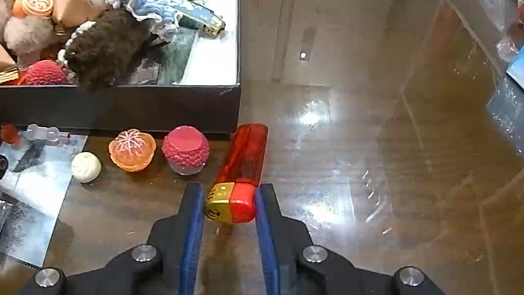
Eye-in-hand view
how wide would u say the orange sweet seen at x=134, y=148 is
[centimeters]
2.6

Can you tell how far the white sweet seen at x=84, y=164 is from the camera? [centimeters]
17.2

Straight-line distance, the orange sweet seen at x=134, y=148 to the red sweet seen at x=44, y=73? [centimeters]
7.3

